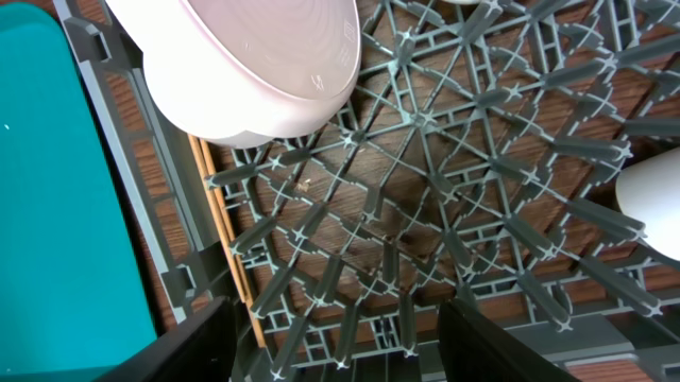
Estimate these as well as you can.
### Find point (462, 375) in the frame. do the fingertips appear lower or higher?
higher

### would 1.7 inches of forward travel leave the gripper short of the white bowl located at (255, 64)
yes

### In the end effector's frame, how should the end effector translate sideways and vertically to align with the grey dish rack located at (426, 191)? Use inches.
right 3.1 inches, down 2.3 inches

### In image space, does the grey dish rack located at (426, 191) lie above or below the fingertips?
above

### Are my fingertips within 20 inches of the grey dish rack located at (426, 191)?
yes

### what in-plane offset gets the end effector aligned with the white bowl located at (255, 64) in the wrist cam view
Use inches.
left 1.5 inches, up 2.3 inches

